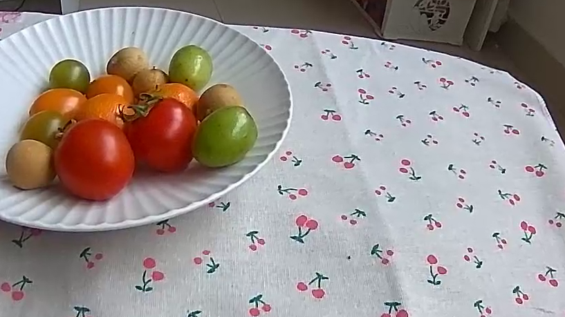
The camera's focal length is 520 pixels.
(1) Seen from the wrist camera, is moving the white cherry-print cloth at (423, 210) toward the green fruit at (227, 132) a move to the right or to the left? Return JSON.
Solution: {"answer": "left"}
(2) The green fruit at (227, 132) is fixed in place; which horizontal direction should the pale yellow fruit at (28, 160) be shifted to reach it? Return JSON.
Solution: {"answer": "right"}
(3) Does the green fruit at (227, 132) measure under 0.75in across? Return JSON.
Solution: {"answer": false}
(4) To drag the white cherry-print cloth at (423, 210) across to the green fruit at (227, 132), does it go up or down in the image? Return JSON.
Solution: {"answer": "up"}
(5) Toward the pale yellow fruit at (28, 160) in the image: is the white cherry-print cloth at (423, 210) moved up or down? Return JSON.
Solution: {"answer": "up"}
